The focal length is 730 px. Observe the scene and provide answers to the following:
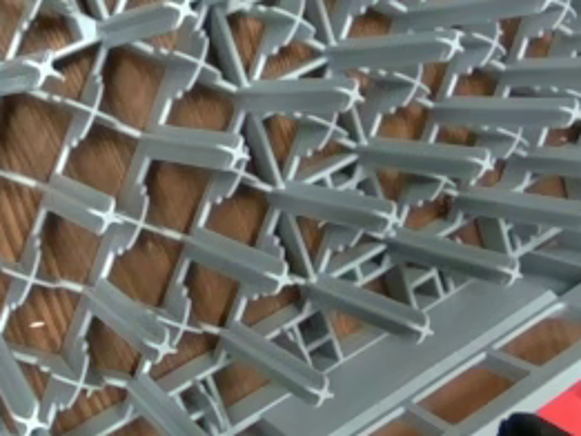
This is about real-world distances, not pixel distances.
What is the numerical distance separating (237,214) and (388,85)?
3.94 inches

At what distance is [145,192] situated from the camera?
33.3 centimetres

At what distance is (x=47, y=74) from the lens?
0.25 metres

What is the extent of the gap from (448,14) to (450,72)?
4.3 cm

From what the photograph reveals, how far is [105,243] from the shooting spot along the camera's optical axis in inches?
12.57

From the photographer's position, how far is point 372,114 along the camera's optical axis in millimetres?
381

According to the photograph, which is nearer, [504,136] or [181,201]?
[181,201]

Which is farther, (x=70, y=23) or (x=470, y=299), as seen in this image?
(x=470, y=299)

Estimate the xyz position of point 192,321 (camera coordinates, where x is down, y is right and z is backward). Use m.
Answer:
(0.051, -0.049, -0.353)

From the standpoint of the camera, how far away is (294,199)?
14.00 inches

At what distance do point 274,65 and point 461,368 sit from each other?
0.17 metres

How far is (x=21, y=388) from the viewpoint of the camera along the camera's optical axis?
24.4 cm

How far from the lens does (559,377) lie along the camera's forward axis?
13.84 inches

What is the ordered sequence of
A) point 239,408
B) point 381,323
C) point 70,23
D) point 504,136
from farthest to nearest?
point 504,136
point 239,408
point 381,323
point 70,23

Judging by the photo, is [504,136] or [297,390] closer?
[297,390]

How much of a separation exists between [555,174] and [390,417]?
0.567ft

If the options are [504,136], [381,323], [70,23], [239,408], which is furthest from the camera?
[504,136]

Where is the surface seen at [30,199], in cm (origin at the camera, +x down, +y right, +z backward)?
(-0.8, -11.4, -30.4)

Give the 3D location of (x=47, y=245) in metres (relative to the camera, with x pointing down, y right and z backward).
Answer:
(0.013, -0.108, -0.309)

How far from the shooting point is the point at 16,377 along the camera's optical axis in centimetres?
25.2

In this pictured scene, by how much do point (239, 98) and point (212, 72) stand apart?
0.83 inches

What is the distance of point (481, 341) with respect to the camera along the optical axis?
38.3 cm

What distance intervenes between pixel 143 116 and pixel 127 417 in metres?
0.14
